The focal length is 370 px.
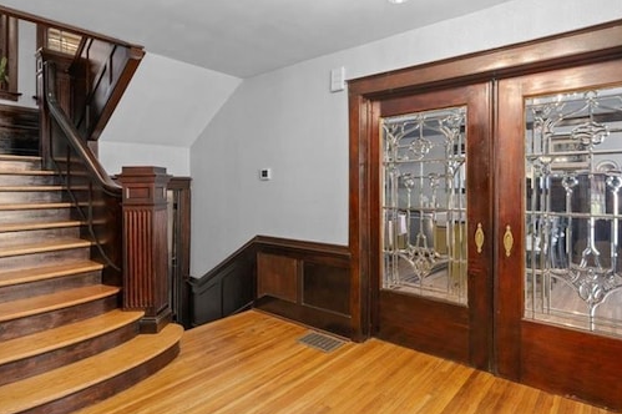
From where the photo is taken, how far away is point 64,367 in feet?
7.44

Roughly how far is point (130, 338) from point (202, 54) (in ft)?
7.65

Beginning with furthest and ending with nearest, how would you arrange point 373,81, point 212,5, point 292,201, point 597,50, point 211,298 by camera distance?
point 211,298, point 292,201, point 373,81, point 212,5, point 597,50

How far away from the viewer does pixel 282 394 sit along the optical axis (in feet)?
7.33

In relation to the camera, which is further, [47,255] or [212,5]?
[47,255]

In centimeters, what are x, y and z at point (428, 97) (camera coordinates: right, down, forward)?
(87, -80, 262)

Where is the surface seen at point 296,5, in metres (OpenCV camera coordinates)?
(-0.09, -1.28, 2.29)

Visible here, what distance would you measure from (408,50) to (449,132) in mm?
683

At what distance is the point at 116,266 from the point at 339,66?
2.33 meters

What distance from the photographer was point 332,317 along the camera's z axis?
3.13 meters

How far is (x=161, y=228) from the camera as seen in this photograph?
109 inches

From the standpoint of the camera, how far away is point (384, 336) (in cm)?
294

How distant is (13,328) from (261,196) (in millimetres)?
2074

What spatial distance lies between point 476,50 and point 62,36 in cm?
555

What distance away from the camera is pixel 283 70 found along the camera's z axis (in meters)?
3.48

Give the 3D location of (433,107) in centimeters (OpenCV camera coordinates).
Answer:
(90, -73, 260)

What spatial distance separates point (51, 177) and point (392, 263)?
3.33m

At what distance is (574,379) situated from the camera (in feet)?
6.84

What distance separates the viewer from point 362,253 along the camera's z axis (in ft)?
9.65

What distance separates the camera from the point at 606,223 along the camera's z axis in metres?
1.99

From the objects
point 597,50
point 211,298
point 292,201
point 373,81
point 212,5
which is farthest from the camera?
point 211,298

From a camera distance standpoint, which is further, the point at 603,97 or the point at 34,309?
the point at 34,309

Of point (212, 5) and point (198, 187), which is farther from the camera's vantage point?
point (198, 187)
